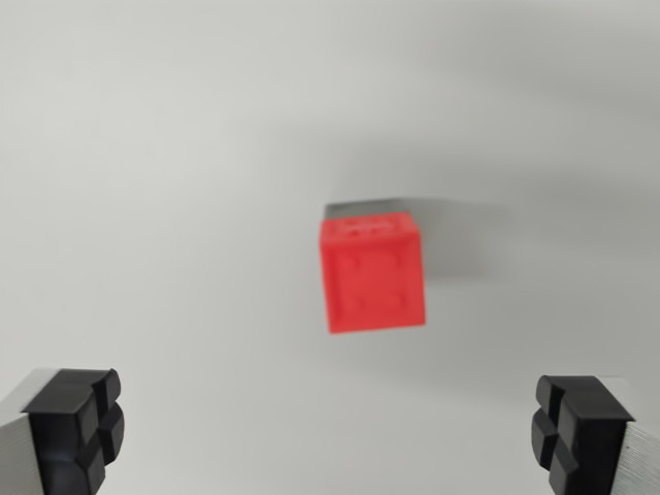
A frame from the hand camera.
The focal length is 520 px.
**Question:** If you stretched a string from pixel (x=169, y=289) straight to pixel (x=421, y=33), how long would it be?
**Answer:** 0.252 m

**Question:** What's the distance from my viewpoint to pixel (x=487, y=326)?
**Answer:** 0.396 m

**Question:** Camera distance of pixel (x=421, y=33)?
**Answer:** 0.348 m

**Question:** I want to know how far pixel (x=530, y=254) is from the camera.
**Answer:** 0.383 m

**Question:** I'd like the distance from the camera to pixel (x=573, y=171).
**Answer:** 0.370 m

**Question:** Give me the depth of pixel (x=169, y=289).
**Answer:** 0.387 m

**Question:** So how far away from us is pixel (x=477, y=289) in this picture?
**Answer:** 0.389 m

